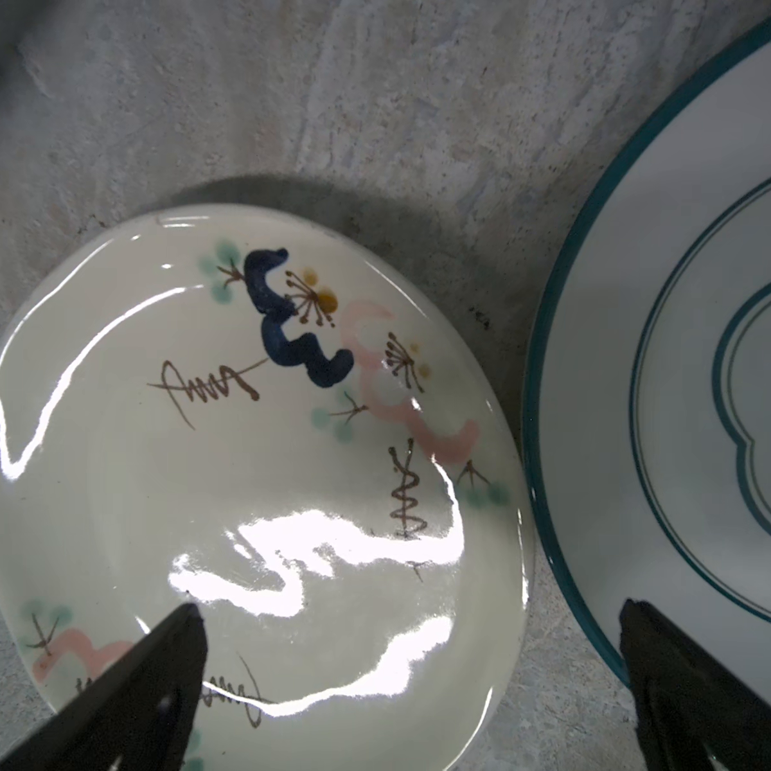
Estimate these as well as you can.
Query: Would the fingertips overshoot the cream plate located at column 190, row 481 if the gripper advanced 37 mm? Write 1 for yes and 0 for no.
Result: 0
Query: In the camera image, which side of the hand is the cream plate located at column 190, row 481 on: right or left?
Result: left
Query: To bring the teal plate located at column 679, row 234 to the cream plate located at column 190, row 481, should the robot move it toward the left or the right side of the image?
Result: left
